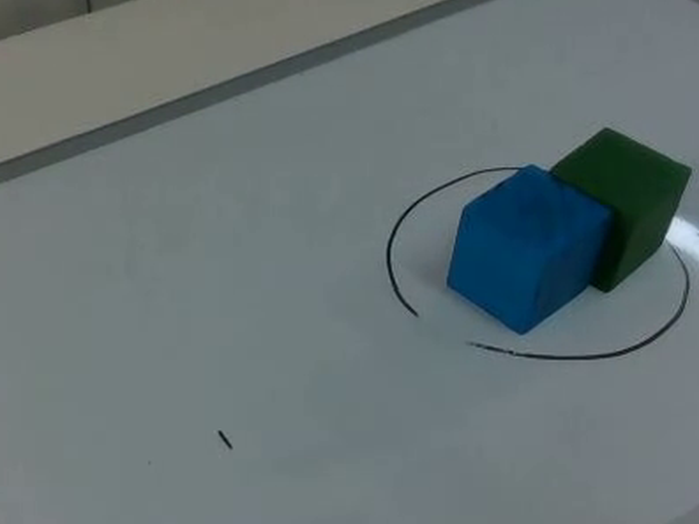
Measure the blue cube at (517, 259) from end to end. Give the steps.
Physical size: about 6.8 cm
Endpoints: (488, 311), (563, 183)
Size in the image = sqrt((563 - 488)^2 + (311 - 183)^2) = 148 px
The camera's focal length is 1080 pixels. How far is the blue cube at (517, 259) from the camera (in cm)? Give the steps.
Depth = focal length * physical size / size in the image = 1080 * 6.8 / 148 = 49.6 cm
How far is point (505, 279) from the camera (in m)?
0.504
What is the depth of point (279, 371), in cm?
50.9
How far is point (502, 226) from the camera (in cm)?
49.6
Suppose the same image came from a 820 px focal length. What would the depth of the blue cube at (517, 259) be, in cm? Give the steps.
Depth = focal length * physical size / size in the image = 820 * 6.8 / 148 = 37.7 cm
